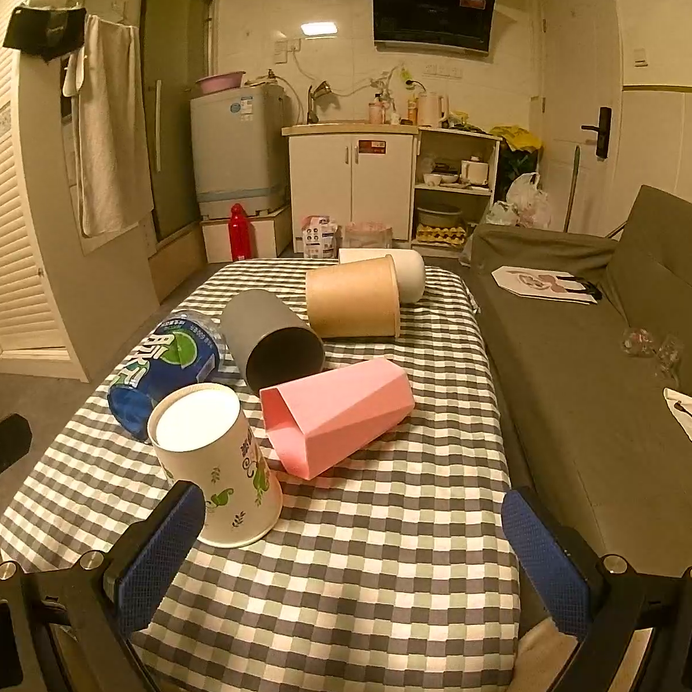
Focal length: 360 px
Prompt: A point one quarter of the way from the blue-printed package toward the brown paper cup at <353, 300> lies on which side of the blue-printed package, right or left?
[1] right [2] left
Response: [1]

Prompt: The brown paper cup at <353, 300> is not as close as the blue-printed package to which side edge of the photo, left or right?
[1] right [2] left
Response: [2]

